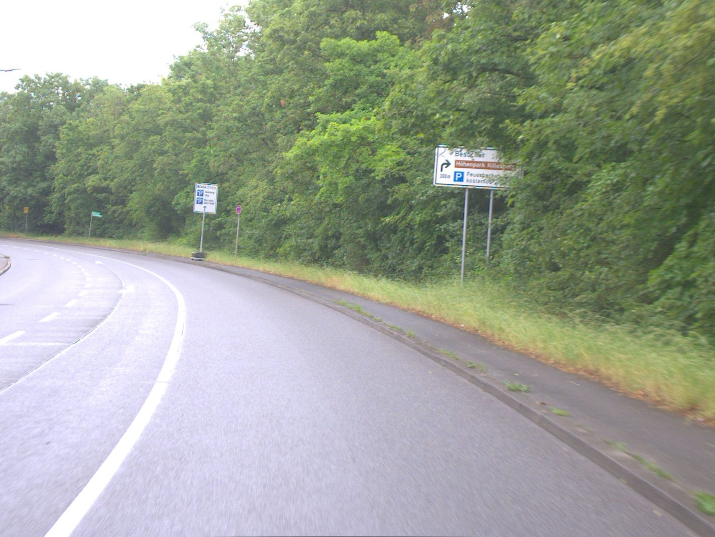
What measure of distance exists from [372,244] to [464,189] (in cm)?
1432

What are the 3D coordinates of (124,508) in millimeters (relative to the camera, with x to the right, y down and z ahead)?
(-1334, 1363, 8740)

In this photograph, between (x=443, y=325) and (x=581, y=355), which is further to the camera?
(x=443, y=325)

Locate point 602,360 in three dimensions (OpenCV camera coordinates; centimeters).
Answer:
(269, 101, 1688)

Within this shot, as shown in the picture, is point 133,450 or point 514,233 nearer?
point 133,450

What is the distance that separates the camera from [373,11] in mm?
52023

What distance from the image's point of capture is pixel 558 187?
104 feet

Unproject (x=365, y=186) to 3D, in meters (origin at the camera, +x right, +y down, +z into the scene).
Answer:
(0.24, -2.51, 47.11)

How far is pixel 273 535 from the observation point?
8.04 metres

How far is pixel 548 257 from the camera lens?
103ft

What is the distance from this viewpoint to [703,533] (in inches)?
318

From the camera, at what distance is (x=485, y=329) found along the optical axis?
24.8 m

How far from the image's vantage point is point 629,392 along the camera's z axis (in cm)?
1510

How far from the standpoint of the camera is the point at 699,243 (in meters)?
19.5

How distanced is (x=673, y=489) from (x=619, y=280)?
1540 cm

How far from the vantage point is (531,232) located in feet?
104

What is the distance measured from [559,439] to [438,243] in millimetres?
32518

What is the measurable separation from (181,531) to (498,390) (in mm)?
7736

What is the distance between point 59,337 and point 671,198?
9461 mm

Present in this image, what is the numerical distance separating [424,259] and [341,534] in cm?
3613

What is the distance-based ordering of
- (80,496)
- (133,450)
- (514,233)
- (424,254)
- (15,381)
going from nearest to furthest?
(80,496), (133,450), (15,381), (514,233), (424,254)

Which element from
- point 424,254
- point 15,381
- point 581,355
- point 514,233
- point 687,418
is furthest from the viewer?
point 424,254
